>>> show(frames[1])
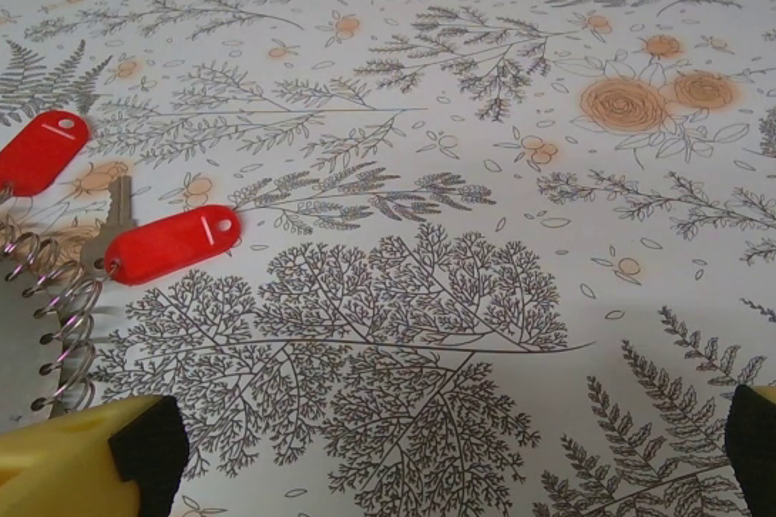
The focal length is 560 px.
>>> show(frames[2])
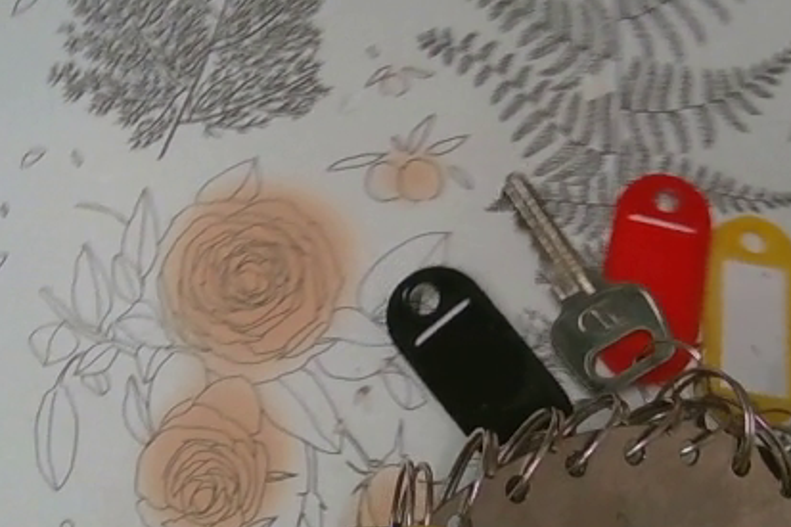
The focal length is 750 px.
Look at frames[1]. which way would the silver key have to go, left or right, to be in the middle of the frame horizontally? right
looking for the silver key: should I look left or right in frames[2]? right
